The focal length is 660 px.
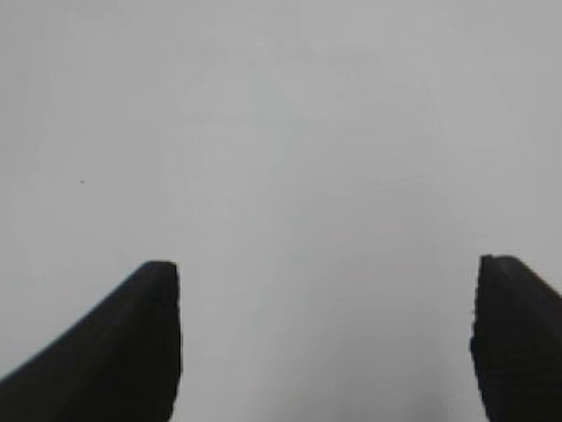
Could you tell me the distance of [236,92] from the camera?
0.451 metres

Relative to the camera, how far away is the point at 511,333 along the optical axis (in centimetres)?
10.0

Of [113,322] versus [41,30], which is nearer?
[113,322]

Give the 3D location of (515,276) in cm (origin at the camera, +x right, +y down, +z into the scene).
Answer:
(3.8, 1.1, 10.6)

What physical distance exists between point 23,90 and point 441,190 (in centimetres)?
28.1

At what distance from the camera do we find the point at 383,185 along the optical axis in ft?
1.336

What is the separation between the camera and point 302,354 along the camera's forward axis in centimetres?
35.2

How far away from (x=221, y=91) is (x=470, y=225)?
0.615ft

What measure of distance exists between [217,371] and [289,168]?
132mm

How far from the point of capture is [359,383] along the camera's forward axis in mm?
343

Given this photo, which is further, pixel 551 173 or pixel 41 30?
pixel 41 30

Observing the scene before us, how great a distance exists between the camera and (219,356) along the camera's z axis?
35.3cm

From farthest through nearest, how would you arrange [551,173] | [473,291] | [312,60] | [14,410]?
[312,60]
[551,173]
[473,291]
[14,410]

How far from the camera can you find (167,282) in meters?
0.111

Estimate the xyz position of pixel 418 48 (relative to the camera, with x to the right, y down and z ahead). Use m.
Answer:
(0.100, -0.118, 0.472)

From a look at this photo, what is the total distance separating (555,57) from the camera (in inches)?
18.36

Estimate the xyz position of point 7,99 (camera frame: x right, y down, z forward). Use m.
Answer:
(-0.177, -0.073, 0.450)

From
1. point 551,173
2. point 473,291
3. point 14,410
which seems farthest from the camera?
point 551,173

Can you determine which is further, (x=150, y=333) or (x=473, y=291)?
(x=473, y=291)

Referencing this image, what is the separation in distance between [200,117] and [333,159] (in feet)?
0.304

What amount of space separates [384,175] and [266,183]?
0.074m

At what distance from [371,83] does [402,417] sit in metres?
0.225

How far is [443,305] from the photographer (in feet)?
1.193
